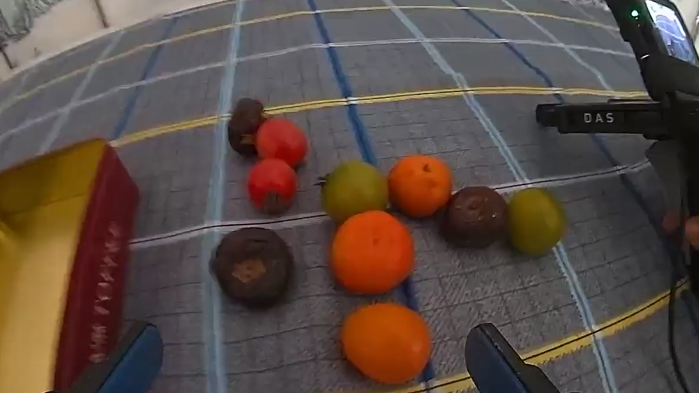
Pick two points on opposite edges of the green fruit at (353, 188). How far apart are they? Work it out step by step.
Actual size ≈ 4.0 cm
Edges: (321, 198), (386, 179)
Apparent size = √((386 - 321)² + (198 - 179)²) = 68 px
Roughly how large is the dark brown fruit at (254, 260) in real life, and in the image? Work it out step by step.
Actual size ≈ 4.3 cm
Edges: (239, 301), (266, 228)
Apparent size = √((266 - 239)² + (301 - 228)²) = 78 px
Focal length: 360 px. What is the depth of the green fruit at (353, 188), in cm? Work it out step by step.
Depth = focal length × actual size / apparent size = 360 × 4.0 / 68 = 21.2 cm
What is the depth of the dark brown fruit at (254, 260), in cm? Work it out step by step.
Depth = focal length × actual size / apparent size = 360 × 4.3 / 78 = 19.8 cm
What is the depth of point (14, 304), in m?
0.213
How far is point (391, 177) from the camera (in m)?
0.221
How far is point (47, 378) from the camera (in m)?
0.175
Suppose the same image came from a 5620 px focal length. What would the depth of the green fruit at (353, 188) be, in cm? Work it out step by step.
Depth = focal length × actual size / apparent size = 5620 × 4.0 / 68 = 330.6 cm
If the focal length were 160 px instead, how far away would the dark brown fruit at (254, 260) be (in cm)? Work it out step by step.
Depth = focal length × actual size / apparent size = 160 × 4.3 / 78 = 8.8 cm
